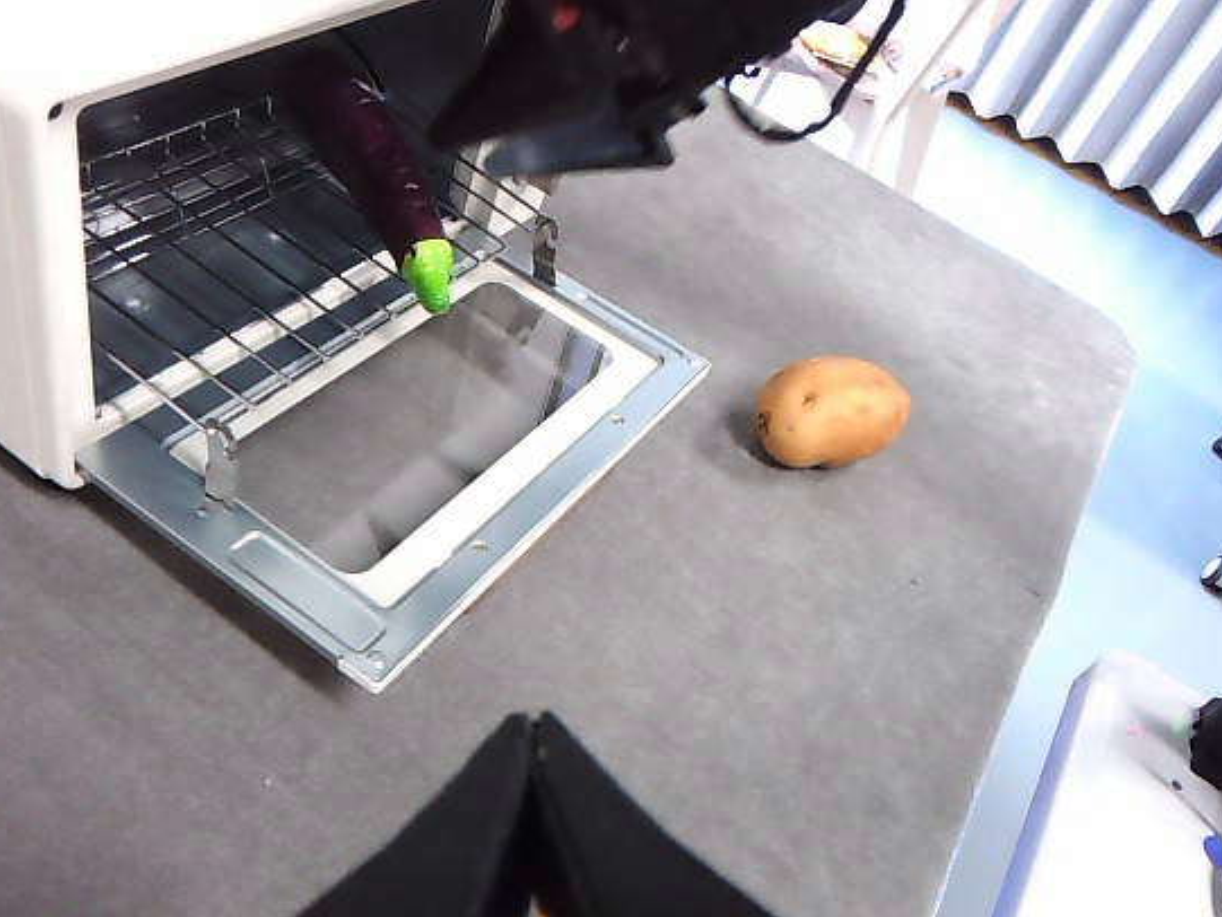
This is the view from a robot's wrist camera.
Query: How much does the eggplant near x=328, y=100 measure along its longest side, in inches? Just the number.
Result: 5.1
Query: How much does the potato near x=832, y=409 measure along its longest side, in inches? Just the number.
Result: 3.5
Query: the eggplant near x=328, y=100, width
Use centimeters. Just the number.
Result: 3.5
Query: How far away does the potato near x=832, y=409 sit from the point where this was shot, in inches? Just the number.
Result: 22.4
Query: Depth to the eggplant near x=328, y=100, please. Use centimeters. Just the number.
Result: 47.4
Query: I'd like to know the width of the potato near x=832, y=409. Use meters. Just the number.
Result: 0.060
